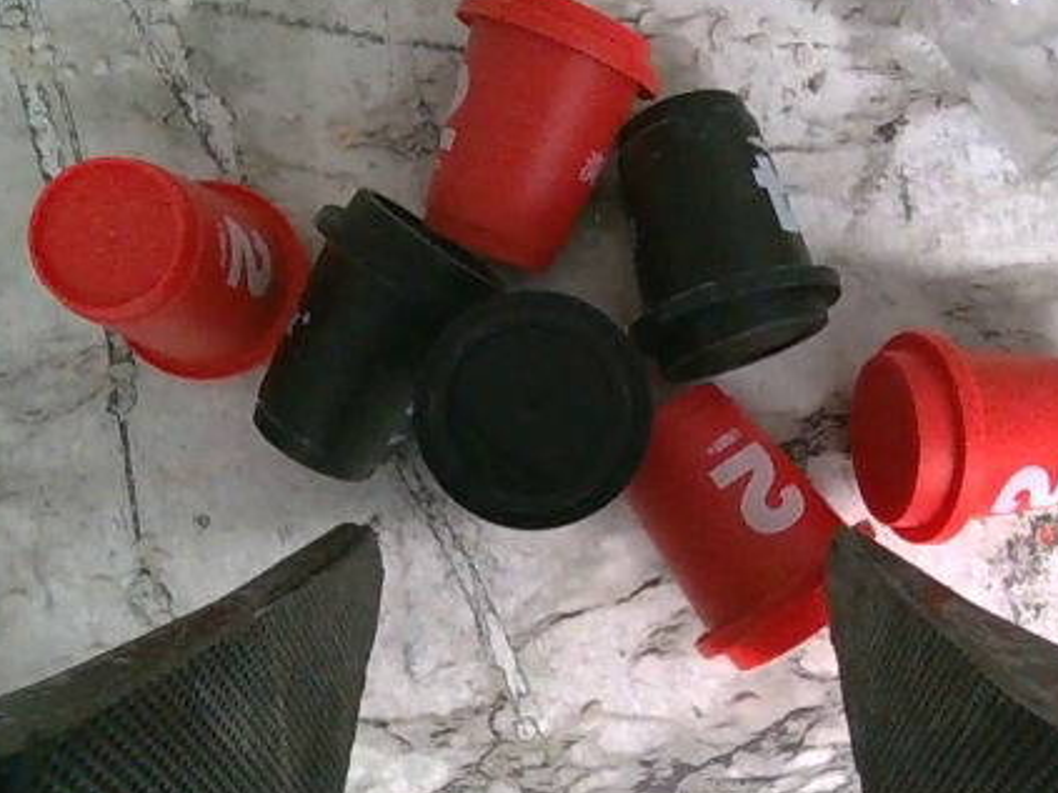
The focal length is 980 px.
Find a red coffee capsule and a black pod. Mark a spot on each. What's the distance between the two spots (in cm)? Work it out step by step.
Red coffee capsule: at (191, 268), depth: about 14.6 cm
Black pod: at (736, 293), depth: about 15.4 cm
Offset across the image: about 8.2 cm
Depth offset = 15.4 - 14.6 = 0.8 cm
Distance = sqrt(offset across the image^2 + depth offset^2) = sqrt(8.2^2 + 0.8^2) = 8.2 cm
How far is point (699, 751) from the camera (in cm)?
18.8
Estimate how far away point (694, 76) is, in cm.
18.6
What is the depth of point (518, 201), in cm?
16.1
